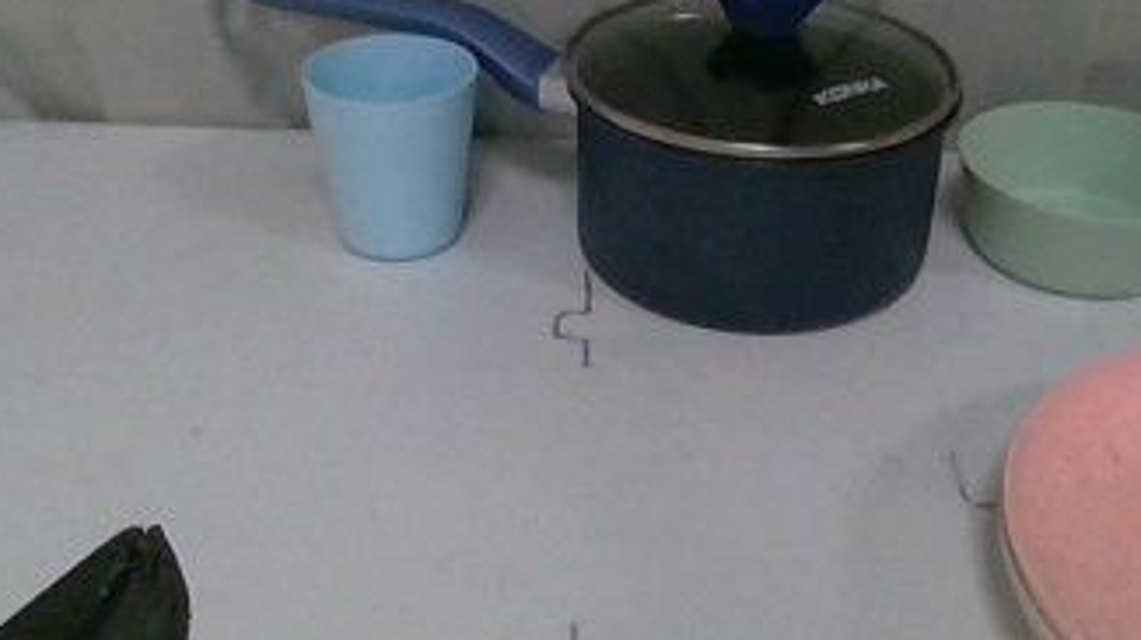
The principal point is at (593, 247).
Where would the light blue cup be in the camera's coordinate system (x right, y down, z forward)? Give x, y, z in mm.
[-93, -69, 639]
